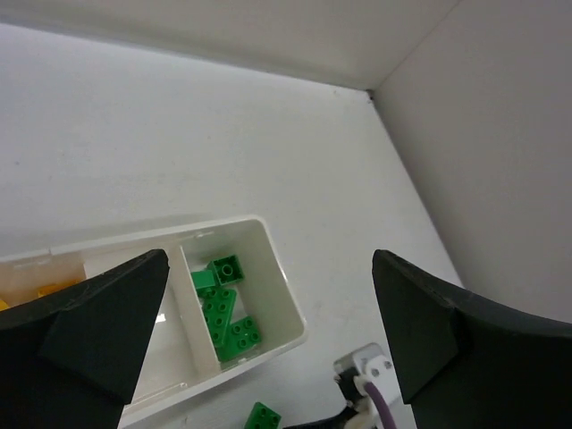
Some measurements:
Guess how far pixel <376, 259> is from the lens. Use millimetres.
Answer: roughly 143mm
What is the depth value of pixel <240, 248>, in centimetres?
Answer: roughly 41.2cm
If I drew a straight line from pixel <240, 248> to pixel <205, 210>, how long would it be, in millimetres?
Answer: roughly 86mm
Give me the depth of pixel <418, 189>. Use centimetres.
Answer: roughly 75.3cm
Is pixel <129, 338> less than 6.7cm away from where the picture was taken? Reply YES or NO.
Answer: NO
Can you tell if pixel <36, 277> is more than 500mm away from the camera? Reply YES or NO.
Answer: NO
